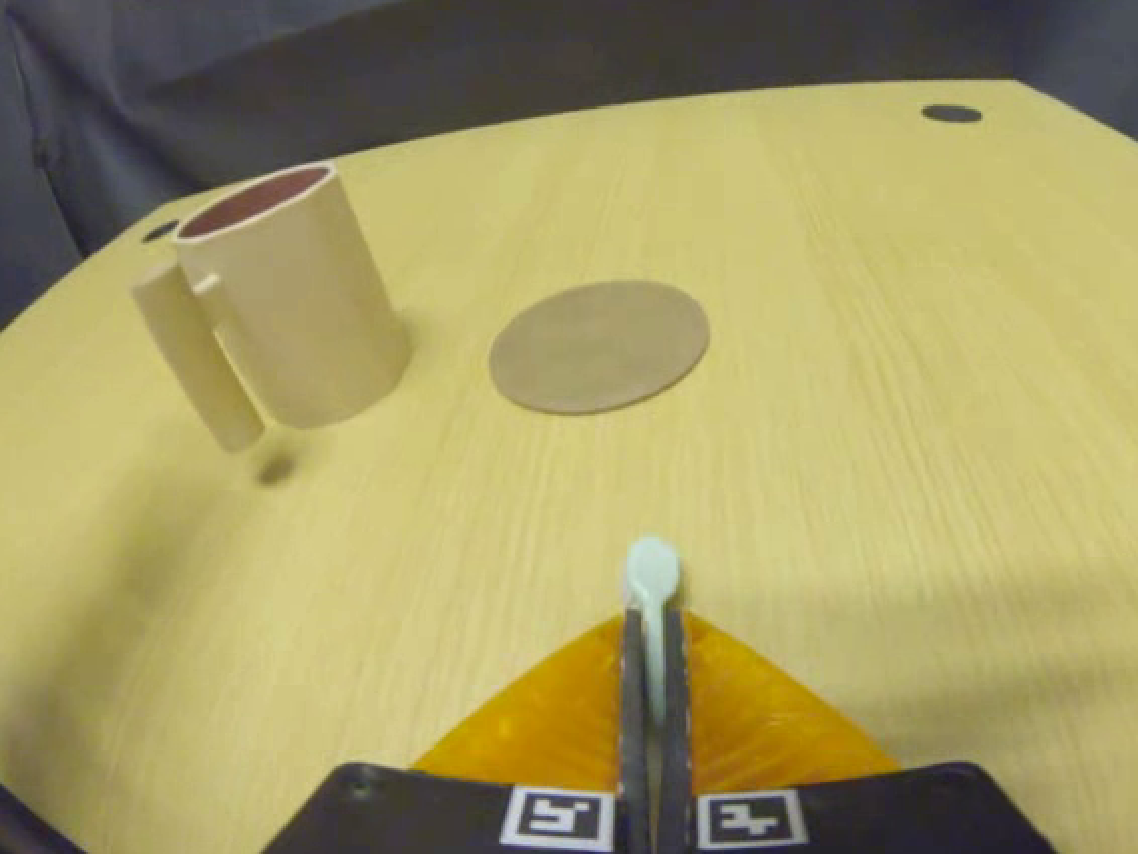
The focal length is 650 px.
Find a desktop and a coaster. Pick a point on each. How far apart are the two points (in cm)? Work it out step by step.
Desktop: at (1082, 396), depth ~ 19.7 cm
Coaster: at (600, 346), depth ~ 26.6 cm
Gap in the image plane ~ 17.9 cm
Depth gap = 26.6 - 19.7 = 6.9 cm
Distance = sqrt(gap in the image plane**2 + depth gap**2) = sqrt(17.9**2 + 6.9**2) = 19.2 cm
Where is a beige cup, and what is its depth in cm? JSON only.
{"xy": [298, 296], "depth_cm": 21.2}
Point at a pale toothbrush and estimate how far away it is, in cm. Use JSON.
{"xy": [652, 577], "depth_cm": 15.3}
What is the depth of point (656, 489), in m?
0.195
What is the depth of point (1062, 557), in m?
0.144
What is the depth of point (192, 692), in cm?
12.9
